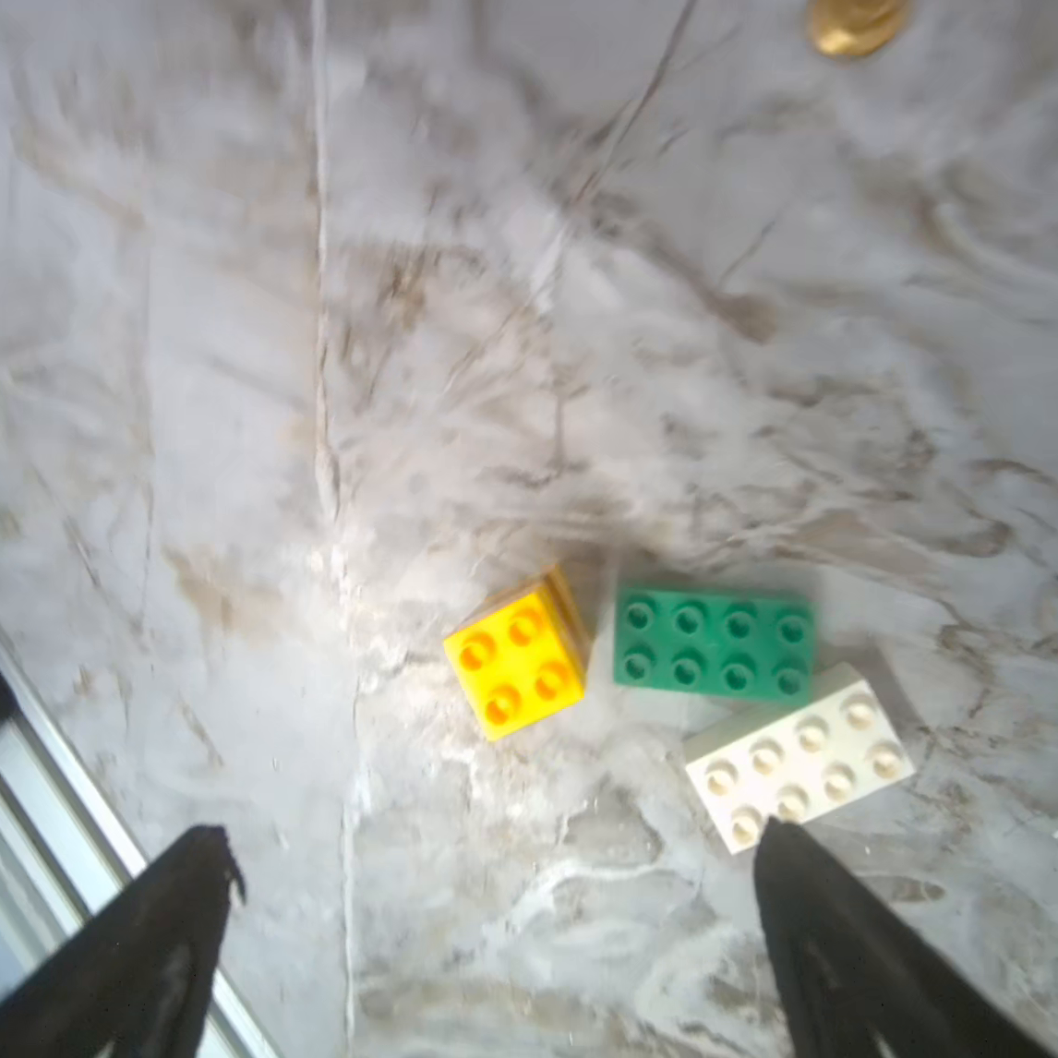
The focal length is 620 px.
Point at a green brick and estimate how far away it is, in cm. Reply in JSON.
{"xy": [698, 642], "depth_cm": 20.8}
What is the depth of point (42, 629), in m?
0.29
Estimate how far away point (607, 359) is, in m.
0.23
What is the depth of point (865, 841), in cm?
21.9
